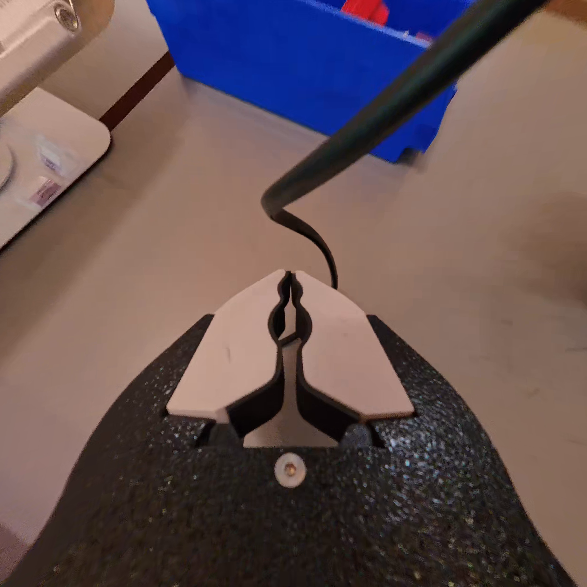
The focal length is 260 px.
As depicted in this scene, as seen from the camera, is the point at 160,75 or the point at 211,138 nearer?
the point at 211,138

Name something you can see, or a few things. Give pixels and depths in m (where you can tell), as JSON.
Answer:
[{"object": "grey table", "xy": [152, 286], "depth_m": 0.218}, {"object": "blue bin", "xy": [284, 55], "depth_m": 0.217}, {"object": "band", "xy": [304, 230]}]

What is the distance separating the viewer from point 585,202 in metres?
0.270

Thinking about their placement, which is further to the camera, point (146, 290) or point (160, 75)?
point (160, 75)

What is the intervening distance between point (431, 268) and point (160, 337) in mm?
244

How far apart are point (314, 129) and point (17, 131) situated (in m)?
0.294

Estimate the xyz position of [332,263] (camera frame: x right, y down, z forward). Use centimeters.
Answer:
(3.2, -2.6, 21.5)

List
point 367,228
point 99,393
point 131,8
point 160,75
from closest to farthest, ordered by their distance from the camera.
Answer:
point 99,393, point 367,228, point 160,75, point 131,8

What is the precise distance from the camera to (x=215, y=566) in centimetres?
3.8

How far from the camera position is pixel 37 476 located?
0.174 meters

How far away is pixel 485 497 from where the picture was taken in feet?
0.160

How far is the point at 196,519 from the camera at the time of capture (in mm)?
43

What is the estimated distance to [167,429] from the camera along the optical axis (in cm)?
5.9

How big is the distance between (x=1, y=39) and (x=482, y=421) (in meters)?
0.397

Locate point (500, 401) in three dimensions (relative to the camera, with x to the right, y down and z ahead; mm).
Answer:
(166, 87, 207)

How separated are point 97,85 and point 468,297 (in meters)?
0.441

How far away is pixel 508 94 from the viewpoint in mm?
310

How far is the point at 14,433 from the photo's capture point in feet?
0.592
